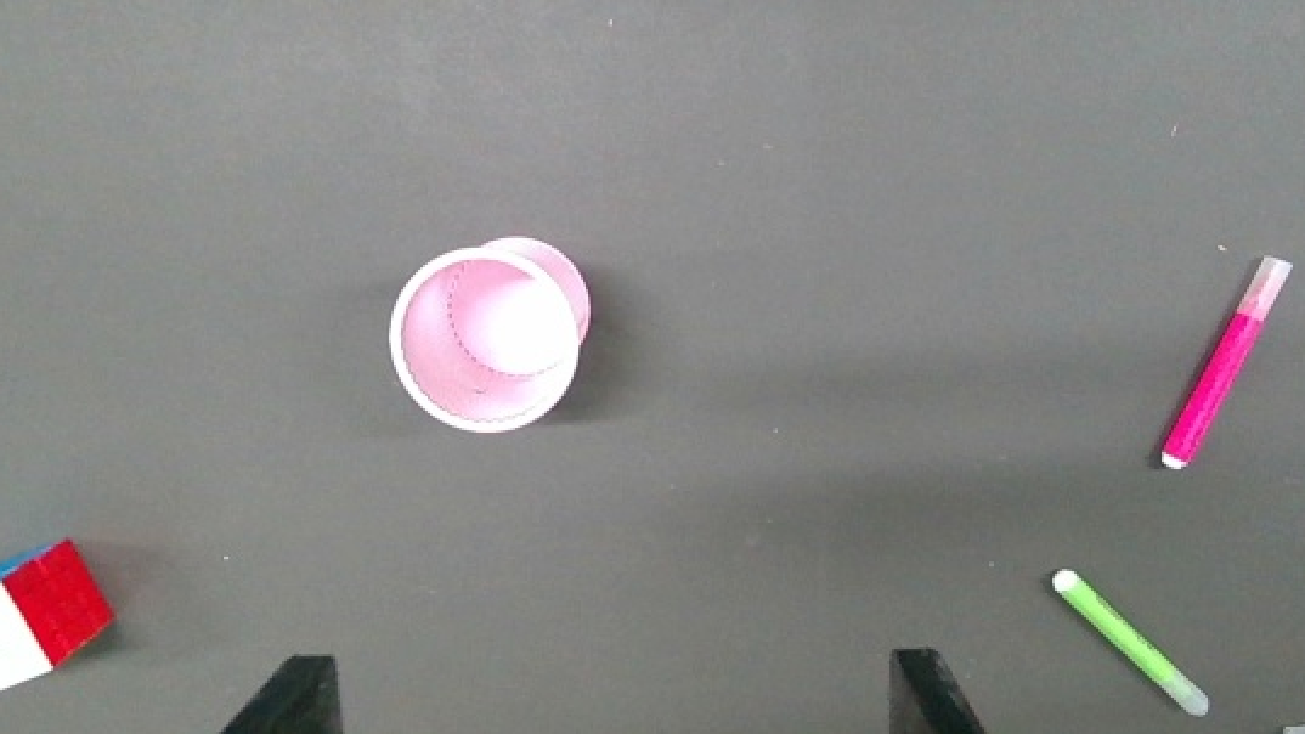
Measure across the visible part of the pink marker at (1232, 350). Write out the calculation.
Actual span ≈ 13.1 cm
Opposite edges: (1172, 466), (1279, 261)
Apparent span = √((1279 − 1172)² + (466 − 261)²) = 231 px
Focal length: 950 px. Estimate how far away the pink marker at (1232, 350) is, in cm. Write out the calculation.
Depth = focal length × actual span / apparent span = 950 × 13.1 / 231 = 53.9 cm
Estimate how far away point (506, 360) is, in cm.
54.7
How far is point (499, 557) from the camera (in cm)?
57.8
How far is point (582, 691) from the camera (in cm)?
59.7
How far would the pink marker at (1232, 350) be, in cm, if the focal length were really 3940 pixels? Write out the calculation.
Depth = focal length × actual span / apparent span = 3940 × 13.1 / 231 = 223.4 cm
